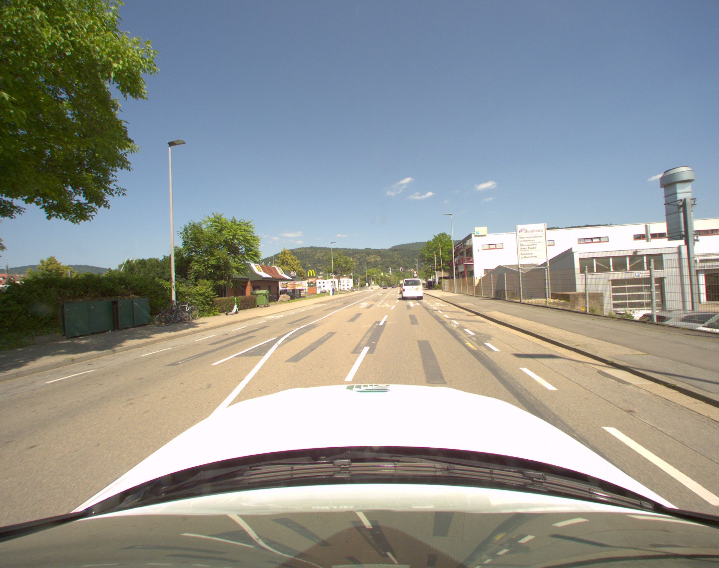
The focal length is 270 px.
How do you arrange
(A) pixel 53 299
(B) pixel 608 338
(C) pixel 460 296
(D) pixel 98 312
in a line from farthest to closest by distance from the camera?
1. (C) pixel 460 296
2. (D) pixel 98 312
3. (A) pixel 53 299
4. (B) pixel 608 338

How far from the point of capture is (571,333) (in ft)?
22.3

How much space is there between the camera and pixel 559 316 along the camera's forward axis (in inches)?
359

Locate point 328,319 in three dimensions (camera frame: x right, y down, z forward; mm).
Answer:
(-1693, 1699, 12451)

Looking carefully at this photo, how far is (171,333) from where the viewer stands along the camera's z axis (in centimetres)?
1058

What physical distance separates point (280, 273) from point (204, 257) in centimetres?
2582

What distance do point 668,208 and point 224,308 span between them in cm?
3017

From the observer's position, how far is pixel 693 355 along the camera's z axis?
4.46 m

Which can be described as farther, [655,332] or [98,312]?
[98,312]

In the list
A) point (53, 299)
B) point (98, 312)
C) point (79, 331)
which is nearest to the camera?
point (53, 299)

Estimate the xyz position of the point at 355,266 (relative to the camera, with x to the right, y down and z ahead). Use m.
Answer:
(-1.95, -3.22, 55.58)

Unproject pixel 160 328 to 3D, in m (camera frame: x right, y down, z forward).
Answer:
(-8.79, 1.96, 11.60)

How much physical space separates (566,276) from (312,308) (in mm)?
18005

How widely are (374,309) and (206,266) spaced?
35.8 feet

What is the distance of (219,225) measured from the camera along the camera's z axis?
770 inches

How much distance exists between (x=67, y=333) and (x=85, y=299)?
1524mm

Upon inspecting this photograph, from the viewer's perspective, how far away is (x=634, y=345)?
5.37 metres

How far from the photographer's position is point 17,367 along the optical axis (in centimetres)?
623

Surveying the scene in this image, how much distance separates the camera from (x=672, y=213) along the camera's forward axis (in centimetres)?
1776

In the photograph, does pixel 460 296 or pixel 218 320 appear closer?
pixel 218 320

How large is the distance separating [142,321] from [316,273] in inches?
1299

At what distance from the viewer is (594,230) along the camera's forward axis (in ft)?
137

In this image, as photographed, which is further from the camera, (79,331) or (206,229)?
(206,229)
